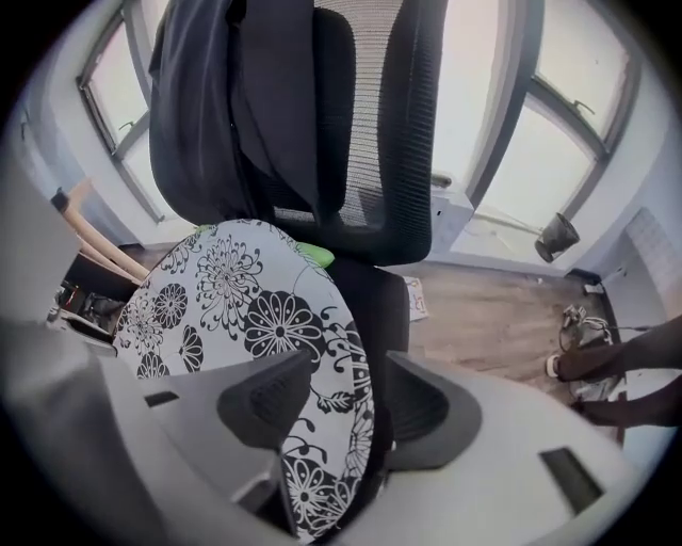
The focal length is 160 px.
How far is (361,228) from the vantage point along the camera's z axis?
0.154 metres

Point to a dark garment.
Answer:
(246, 108)

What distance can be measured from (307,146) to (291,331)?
0.484ft

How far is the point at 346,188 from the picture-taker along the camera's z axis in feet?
0.419

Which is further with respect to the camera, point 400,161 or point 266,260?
point 266,260

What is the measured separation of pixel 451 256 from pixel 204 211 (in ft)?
2.890

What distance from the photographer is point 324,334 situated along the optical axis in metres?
0.124

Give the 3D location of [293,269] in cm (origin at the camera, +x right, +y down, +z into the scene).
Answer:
(-4.6, -0.3, 14.5)

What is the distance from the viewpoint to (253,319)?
0.144 metres

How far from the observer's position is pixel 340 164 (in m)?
0.111

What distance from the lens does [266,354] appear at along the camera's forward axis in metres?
0.137

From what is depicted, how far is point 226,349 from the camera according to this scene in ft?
0.449

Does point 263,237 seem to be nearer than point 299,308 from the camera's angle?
No

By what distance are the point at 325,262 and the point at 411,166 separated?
0.115m

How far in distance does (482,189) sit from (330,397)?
38.92 inches

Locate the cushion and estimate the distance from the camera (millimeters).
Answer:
(236, 300), 157 millimeters

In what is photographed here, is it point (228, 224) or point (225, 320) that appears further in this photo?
point (228, 224)

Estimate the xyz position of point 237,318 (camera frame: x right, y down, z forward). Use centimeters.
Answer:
(-11.2, 4.8, 14.9)

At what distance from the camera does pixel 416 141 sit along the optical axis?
0.088 m
